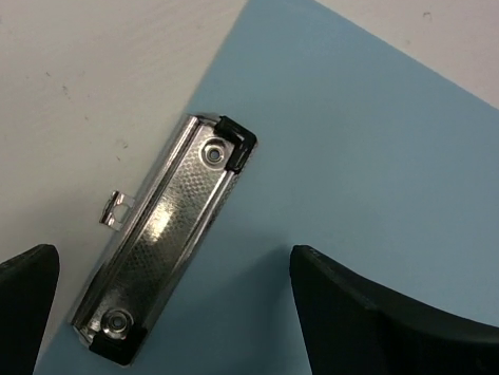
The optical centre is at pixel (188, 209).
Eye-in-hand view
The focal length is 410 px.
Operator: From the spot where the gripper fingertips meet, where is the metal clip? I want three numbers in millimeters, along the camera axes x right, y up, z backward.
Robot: (-3, 6, -2)
